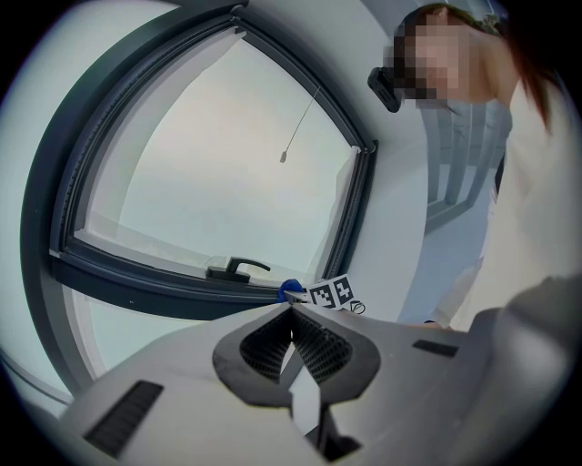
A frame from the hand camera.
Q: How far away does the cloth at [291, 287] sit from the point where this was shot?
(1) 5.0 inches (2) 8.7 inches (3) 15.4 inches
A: 3
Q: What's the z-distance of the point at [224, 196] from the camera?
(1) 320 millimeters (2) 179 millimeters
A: 1
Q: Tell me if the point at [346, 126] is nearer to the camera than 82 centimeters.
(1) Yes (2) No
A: 1
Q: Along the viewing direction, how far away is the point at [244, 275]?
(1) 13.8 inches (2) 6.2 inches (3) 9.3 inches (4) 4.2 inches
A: 1
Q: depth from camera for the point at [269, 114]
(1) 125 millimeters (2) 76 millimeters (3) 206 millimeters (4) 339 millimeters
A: 4
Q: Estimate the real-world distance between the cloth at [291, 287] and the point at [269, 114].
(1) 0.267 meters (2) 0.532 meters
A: 2
